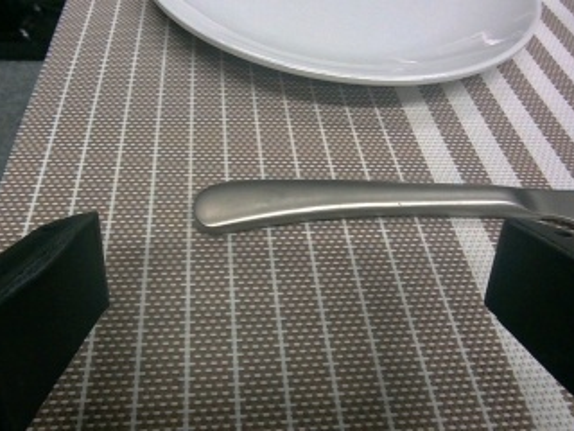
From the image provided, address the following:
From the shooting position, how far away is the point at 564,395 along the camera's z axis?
11.0 centimetres

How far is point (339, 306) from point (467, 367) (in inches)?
1.49

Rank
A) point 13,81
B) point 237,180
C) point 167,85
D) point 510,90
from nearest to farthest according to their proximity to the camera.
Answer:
1. point 237,180
2. point 167,85
3. point 510,90
4. point 13,81

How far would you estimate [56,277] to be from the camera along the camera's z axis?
6.5 centimetres

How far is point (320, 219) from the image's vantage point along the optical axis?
0.434 feet

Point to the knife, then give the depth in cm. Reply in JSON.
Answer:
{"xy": [418, 205], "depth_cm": 13.9}

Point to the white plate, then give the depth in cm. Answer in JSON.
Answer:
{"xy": [347, 35], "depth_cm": 18.9}

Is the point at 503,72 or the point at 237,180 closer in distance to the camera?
the point at 237,180

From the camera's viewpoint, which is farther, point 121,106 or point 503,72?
point 503,72

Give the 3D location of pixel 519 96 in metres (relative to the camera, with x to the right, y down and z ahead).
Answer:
(0.105, -0.054, 0.184)

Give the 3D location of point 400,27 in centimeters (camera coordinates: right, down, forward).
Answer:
(5.7, -9.4, 19.9)

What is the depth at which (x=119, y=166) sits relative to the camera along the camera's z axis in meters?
0.134

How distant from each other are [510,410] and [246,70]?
0.504 ft

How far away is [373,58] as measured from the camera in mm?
178

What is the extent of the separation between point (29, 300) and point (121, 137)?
0.097 meters

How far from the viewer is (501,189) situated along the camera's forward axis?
0.482 ft

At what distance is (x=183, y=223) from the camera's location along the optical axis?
4.91 inches

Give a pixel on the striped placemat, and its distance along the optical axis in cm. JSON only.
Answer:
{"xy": [257, 342], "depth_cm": 10.6}

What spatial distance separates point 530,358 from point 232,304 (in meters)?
0.086

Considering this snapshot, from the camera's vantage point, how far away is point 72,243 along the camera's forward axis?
70 mm
